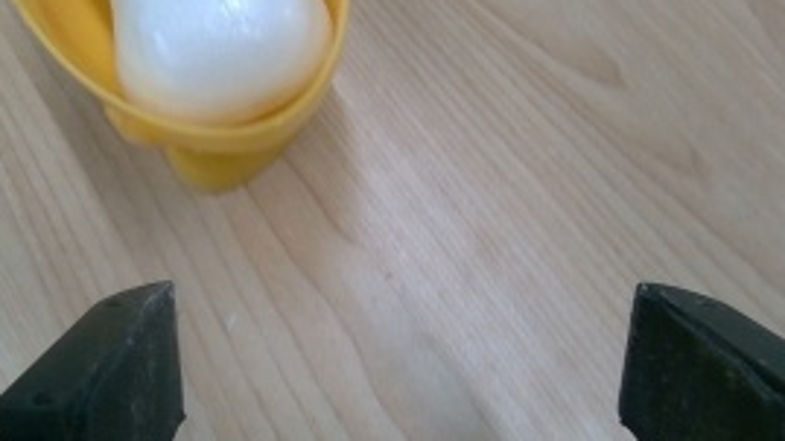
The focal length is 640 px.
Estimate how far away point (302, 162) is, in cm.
18.7
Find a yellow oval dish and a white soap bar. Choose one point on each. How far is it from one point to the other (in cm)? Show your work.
Yellow oval dish: pixel (234, 147), depth ≈ 14.4 cm
White soap bar: pixel (223, 21), depth ≈ 13.5 cm
Gap across the image ≈ 2.5 cm
Depth gap = 14.4 - 13.5 = 0.9 cm
Distance = √(gap across the image² + depth gap²) = √(2.5² + 0.9²) = 2.7 cm
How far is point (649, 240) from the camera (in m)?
0.175
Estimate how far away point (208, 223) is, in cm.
18.3
